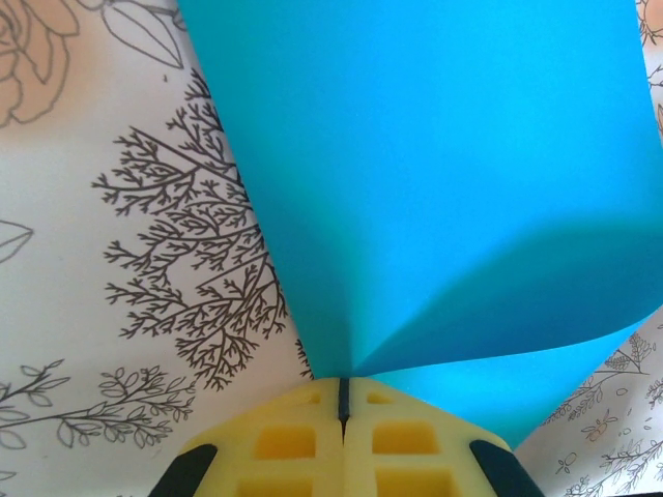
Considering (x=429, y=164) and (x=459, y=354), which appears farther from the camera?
(x=459, y=354)

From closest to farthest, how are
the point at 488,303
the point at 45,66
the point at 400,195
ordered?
the point at 45,66 < the point at 400,195 < the point at 488,303

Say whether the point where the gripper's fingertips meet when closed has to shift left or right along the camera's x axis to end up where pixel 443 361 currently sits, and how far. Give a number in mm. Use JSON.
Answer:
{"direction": "right", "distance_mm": 26}

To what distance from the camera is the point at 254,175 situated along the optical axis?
0.071 meters

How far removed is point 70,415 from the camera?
7.1cm

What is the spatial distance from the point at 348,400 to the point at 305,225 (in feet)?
0.114

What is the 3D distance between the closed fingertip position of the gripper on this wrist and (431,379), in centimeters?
2.5

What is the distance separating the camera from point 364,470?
5.6cm

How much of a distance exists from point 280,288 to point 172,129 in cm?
3.5

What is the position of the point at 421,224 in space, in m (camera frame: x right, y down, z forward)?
(0.019, -0.006, 0.089)

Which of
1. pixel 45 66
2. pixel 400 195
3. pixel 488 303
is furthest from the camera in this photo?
pixel 488 303

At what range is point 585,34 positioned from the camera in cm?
9.1

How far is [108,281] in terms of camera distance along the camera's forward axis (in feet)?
0.221

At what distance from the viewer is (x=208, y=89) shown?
65mm

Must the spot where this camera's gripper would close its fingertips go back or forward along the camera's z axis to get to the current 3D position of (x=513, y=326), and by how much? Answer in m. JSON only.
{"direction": "forward", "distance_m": 0.018}

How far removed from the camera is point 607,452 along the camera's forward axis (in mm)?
155

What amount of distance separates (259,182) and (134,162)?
0.066 ft

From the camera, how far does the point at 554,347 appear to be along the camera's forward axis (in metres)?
0.119

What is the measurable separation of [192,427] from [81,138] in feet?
0.189

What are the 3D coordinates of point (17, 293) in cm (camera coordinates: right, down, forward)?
(-5.0, 0.7, 6.3)

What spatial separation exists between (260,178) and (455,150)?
4.3 centimetres

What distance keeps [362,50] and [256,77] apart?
2.0cm

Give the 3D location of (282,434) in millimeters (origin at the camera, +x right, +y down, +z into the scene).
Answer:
(-9, 33, 71)

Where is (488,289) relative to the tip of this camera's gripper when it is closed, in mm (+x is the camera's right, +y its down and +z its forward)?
(38, -24, 10)

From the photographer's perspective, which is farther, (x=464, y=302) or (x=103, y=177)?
(x=464, y=302)

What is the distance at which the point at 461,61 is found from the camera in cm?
8.1
